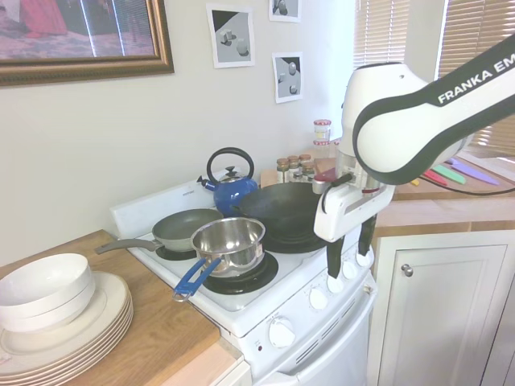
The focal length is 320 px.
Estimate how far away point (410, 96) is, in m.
0.330
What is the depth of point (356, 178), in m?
0.487
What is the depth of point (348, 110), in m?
0.467
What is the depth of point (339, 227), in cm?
49.2
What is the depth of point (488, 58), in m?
0.281
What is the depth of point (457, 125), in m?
0.305
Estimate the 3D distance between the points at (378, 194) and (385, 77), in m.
0.206
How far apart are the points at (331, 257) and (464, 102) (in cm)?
33.4
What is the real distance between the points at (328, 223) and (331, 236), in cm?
2.2
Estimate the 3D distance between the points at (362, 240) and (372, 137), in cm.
30.8
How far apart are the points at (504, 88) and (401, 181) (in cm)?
12.9
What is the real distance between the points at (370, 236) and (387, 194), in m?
0.086
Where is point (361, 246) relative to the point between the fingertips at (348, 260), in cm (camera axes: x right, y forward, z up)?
3.0, 1.8, 2.4
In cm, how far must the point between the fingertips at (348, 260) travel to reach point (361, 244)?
4.4
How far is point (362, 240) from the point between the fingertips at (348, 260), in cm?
4.9
